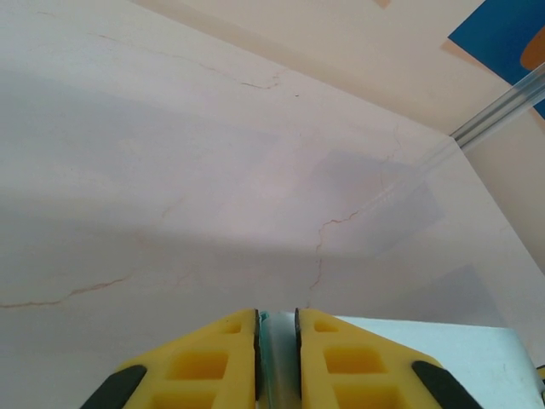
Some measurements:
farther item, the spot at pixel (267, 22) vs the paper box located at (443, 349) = spot at pixel (267, 22)
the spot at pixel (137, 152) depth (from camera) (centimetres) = 22.7
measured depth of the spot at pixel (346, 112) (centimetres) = 45.1
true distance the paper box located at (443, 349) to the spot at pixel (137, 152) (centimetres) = 20.8
